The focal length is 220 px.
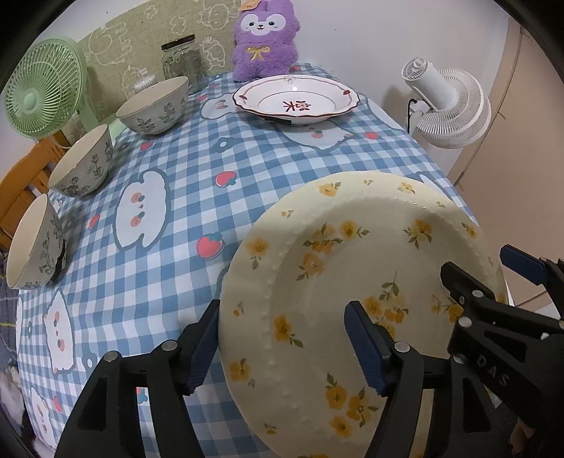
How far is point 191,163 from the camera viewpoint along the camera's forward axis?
22.4cm

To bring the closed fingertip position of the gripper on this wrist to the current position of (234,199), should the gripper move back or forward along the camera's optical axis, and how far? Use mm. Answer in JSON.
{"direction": "forward", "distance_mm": 62}

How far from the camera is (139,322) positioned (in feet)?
0.458

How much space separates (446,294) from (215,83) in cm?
52.8

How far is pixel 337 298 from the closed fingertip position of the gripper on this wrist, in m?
0.035

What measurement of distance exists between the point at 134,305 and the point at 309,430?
0.160 m

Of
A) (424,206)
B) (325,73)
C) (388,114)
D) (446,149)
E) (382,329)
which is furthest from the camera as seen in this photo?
(446,149)

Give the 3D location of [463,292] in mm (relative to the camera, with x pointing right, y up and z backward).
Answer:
(106, -27, -93)

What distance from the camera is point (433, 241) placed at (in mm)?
136

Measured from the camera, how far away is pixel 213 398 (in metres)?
0.116

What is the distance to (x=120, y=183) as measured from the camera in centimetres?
22.2

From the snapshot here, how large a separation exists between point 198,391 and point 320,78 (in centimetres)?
43.1

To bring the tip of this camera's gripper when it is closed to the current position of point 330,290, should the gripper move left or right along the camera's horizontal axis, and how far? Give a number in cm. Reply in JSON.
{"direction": "right", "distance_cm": 3.0}

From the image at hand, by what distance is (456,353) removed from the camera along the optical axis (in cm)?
6.5

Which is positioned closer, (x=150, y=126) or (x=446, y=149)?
(x=150, y=126)

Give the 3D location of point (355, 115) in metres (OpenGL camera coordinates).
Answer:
(0.106, 0.195, -0.267)

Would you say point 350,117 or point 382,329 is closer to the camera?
point 382,329

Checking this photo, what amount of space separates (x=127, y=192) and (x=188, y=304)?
0.576 ft

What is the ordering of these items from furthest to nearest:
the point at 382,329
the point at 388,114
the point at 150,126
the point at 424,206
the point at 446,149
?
1. the point at 446,149
2. the point at 388,114
3. the point at 150,126
4. the point at 424,206
5. the point at 382,329

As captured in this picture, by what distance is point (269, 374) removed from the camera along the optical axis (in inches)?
3.52

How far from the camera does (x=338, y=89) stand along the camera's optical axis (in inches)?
10.39

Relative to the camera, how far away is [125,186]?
21.7 centimetres

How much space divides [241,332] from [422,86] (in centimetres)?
62.3

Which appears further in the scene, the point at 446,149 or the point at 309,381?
the point at 446,149

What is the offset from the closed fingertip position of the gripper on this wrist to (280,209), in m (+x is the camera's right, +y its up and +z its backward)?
(-0.002, 0.057, -0.001)

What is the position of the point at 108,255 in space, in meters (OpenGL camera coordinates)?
(-0.183, -0.009, -0.170)
